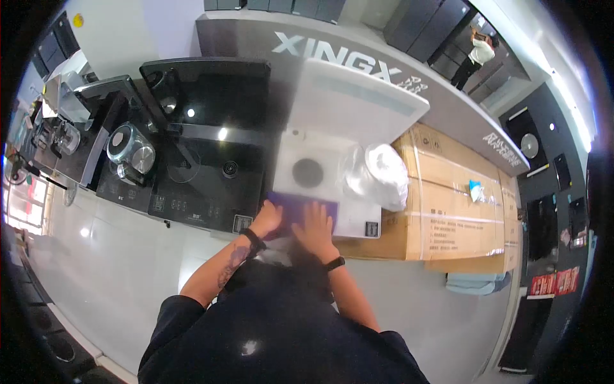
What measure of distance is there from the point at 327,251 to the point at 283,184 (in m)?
0.25

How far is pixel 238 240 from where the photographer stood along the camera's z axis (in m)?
0.43

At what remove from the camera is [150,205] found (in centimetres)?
51.4

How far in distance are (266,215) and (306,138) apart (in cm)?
28.0

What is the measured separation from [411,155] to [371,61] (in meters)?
0.40

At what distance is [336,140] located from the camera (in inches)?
25.13

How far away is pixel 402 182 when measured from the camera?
1.478 ft

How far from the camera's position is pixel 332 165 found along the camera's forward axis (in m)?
0.65

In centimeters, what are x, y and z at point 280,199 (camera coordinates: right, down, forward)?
(-6.4, 3.6, 60.2)

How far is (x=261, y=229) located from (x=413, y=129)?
756 mm

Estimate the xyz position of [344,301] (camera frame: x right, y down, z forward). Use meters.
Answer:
(0.109, 0.289, 0.430)

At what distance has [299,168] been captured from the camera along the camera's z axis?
0.64 m

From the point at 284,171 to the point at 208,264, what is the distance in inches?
14.56

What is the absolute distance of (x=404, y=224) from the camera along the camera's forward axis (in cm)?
64.1

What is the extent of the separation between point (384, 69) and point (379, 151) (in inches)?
13.82

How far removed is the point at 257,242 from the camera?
1.523 feet

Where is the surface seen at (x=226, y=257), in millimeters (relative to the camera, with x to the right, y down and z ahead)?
(-163, 152, 387)

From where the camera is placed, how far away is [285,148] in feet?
2.05

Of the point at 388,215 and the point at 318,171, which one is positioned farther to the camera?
the point at 388,215
